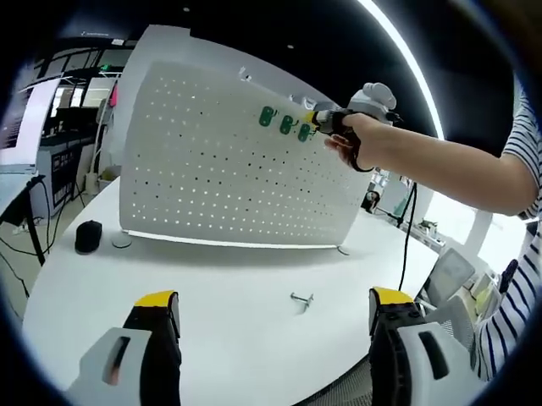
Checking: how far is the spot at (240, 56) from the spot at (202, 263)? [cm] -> 313.2 cm
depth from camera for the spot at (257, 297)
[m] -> 0.304 m
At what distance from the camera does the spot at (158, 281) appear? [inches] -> 9.7 in
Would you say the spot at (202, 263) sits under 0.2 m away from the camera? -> No
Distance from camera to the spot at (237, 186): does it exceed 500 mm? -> No
